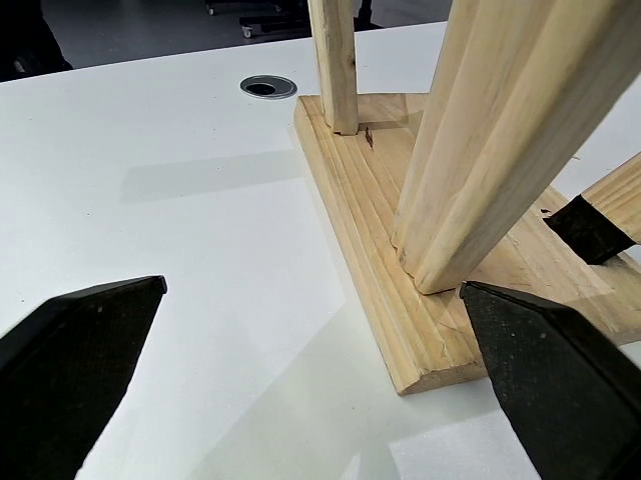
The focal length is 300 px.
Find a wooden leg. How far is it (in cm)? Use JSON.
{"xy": [333, 20], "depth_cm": 15.9}
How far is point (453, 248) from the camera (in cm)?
10.0
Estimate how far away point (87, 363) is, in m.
0.066
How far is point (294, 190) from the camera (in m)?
0.214
